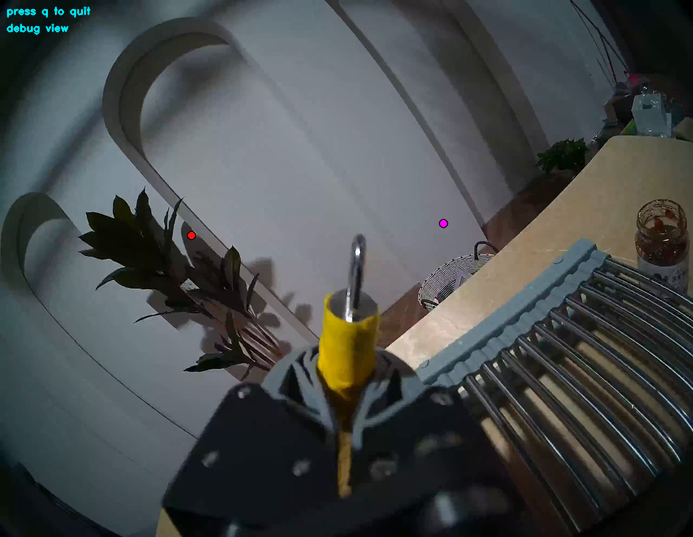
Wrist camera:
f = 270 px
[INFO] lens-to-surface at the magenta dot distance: 1.54 m
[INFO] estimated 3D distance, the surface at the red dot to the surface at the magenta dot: 1.40 m
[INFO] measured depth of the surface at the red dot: 1.29 m
